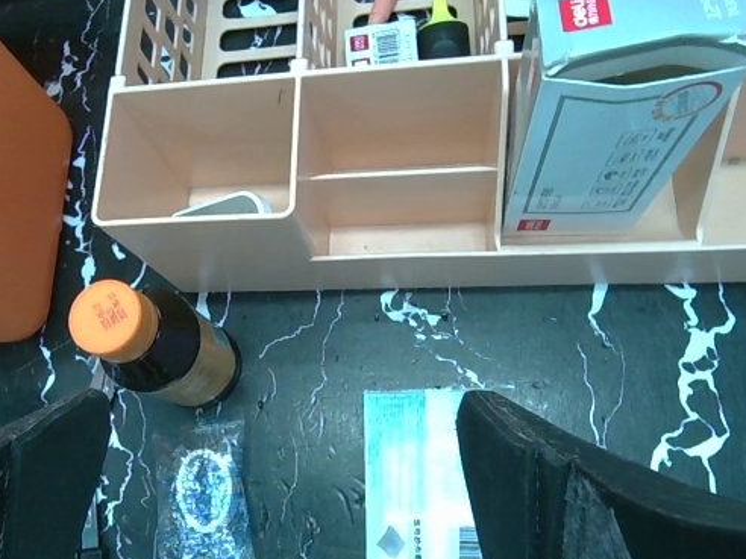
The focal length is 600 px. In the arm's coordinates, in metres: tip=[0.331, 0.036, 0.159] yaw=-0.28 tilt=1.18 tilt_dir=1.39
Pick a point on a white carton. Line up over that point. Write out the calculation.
White carton: at (633, 62)
Where the gripper would land: (356, 452)
Offset right in the image ≈ 0.095 m
Offset up in the image ≈ 0.089 m
Image right, in the arm's axes = (cos(yaw), sin(yaw)) = (cos(-0.28), sin(-0.28)) = (0.961, -0.276)
Image up, in the arm's axes = (-sin(yaw), cos(yaw)) = (0.276, 0.961)
Move = offset right × image right + offset up × image up = 0.095 × (0.961, -0.276) + 0.089 × (0.276, 0.961) = (0.116, 0.059) m
Target = tip + move = (0.331, 0.036) + (0.116, 0.059) = (0.447, 0.095) m
Distance to move = √(0.116² + 0.059²) = 0.130 m
Lined up to begin with (within 0.02 m)? 0.130 ≥ 0.02, so no
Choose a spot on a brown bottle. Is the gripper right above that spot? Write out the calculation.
Brown bottle: at (153, 343)
Where the gripper would land: (356, 452)
Offset right in the image ≈ -0.067 m
Offset up in the image ≈ 0.036 m
Image right, in the arm's axes = (cos(yaw), sin(yaw)) = (cos(-0.28), sin(-0.28)) = (0.961, -0.276)
Image up, in the arm's axes = (-sin(yaw), cos(yaw)) = (0.276, 0.961)
Move = offset right × image right + offset up × image up = -0.067 × (0.961, -0.276) + 0.036 × (0.276, 0.961) = (-0.054, 0.053) m
Target = tip + move = (0.331, 0.036) + (-0.054, 0.053) = (0.277, 0.089) m
Distance to move = √((-0.054)² + 0.053²) = 0.076 m
Lined up (within 0.02 m)? 0.076 ≥ 0.02, so no
